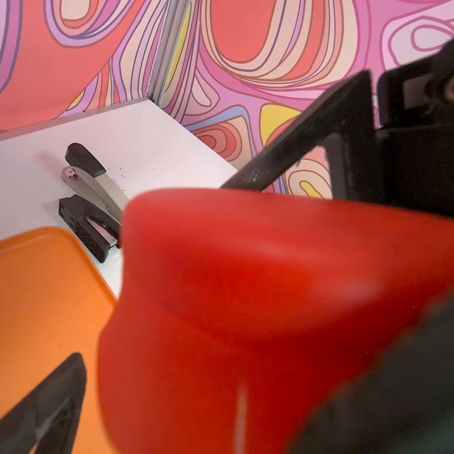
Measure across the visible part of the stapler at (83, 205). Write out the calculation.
Physical size ≈ 9.1 cm
Edge pixels: (64, 221), (113, 181)
Apparent size = sqrt((113 - 64)^2 + (221 - 181)^2) = 63 px
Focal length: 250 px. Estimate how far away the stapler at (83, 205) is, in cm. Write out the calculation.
Distance from the camera = focal length * physical size / apparent size = 250 * 9.1 / 63 = 36.1 cm
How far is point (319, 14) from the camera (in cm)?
50.1
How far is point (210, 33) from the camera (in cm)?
61.7
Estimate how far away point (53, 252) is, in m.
0.345
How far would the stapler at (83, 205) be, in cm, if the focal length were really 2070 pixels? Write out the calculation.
Distance from the camera = focal length * physical size / apparent size = 2070 * 9.1 / 63 = 299.0 cm
